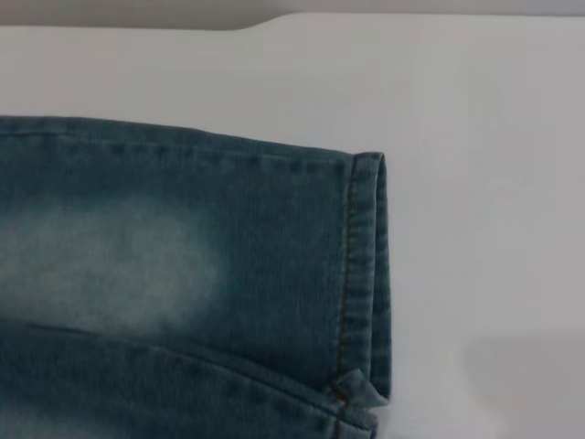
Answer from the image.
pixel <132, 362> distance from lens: 25.8cm
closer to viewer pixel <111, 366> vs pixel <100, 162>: pixel <111, 366>
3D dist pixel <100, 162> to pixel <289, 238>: 13.7cm
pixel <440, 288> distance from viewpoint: 29.8cm
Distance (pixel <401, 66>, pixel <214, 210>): 17.3cm
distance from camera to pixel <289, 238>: 31.8cm
